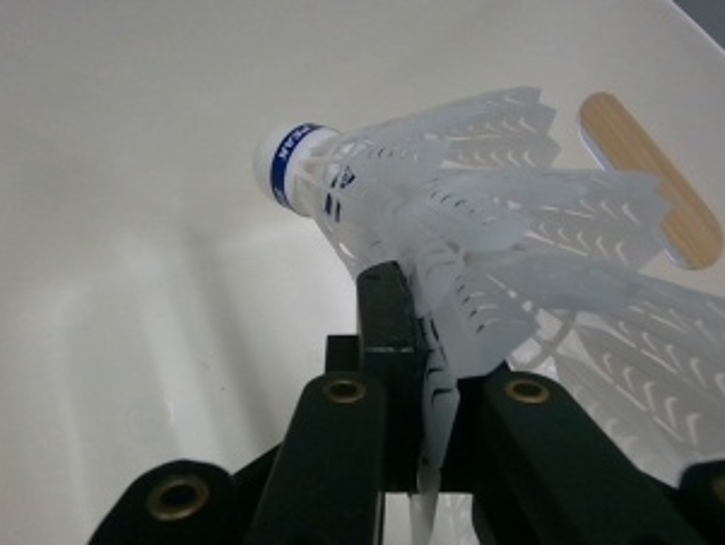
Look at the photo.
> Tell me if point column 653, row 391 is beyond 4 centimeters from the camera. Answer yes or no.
Yes
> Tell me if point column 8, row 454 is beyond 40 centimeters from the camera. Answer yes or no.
No
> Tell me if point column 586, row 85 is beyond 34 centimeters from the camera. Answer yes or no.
No
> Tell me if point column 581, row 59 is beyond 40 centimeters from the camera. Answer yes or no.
No
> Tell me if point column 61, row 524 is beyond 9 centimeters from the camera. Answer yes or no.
Yes
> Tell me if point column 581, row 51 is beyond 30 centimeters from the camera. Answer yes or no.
No
